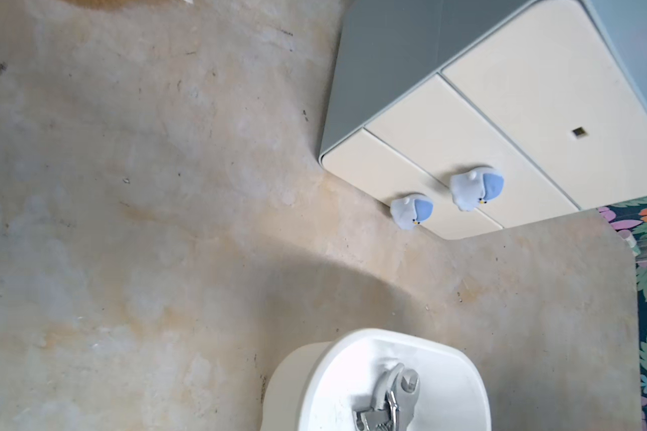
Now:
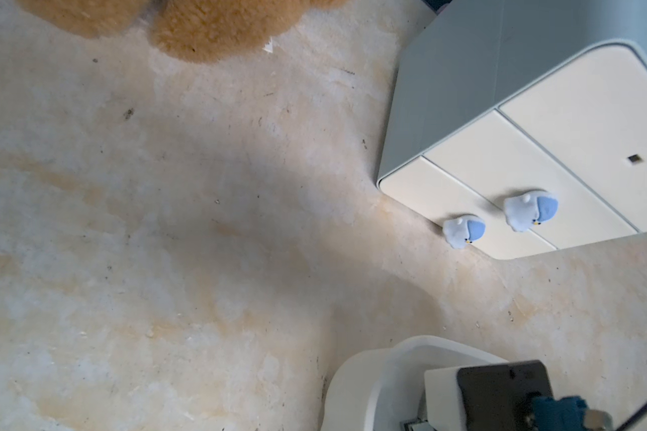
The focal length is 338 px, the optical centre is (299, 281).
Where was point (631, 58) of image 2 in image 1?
[579, 12]
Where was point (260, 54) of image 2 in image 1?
[176, 4]
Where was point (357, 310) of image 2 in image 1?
[299, 300]
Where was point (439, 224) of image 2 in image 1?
[387, 204]
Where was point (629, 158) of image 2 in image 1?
[574, 131]
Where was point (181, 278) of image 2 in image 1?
[81, 273]
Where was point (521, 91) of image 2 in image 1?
[465, 52]
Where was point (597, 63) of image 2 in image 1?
[545, 18]
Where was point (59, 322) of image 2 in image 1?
out of view
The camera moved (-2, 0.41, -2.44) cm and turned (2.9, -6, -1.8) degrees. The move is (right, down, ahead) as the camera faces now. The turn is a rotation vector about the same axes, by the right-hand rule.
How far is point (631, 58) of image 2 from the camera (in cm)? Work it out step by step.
Match in image 1: (579, 12)
Lens distortion: small, but non-square pixels can throw off triangulation
Depth ~ 14.8 cm
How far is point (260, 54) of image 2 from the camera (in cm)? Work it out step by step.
Match in image 1: (176, 4)
Lens distortion: small, but non-square pixels can throw off triangulation
Depth ~ 25.3 cm
